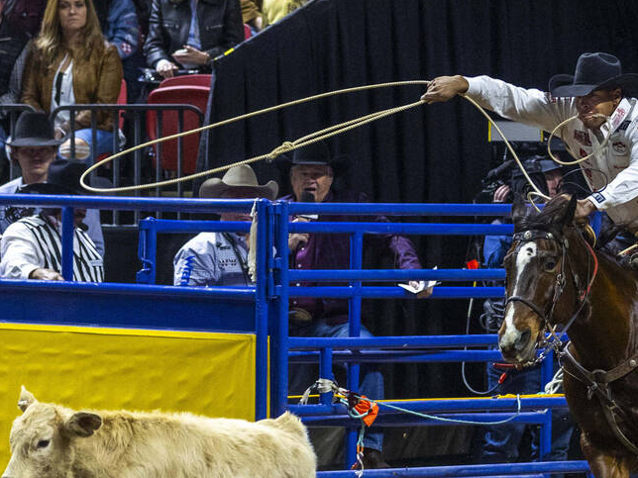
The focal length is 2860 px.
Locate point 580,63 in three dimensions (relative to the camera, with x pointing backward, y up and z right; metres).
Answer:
(-13.06, 0.80, 1.19)

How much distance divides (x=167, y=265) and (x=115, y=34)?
13.0ft

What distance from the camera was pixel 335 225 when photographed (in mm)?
14527

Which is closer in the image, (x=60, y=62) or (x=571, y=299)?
(x=571, y=299)

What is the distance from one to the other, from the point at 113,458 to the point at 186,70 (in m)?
11.8

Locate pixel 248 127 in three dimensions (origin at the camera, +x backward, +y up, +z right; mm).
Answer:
(-18461, 721, -456)

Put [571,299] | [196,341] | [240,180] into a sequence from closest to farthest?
[571,299] < [196,341] < [240,180]

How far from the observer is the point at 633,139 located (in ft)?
42.5

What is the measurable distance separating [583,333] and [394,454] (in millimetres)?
5804

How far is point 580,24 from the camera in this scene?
1957 centimetres

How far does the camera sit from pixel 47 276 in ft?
51.9

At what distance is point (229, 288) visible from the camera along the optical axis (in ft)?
47.8

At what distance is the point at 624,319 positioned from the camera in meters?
12.6

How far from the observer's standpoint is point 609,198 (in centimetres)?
1246

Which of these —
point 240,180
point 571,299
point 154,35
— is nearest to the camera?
point 571,299

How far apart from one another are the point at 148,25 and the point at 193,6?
37.6 inches

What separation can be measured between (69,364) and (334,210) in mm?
1663

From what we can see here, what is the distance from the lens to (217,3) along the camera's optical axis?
71.0 ft

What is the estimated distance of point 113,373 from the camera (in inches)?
586

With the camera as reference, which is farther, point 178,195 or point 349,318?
point 178,195

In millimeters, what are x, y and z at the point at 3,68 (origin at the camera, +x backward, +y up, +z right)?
(-21500, 1276, -2364)

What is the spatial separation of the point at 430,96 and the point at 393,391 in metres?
5.43

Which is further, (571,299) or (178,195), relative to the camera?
(178,195)
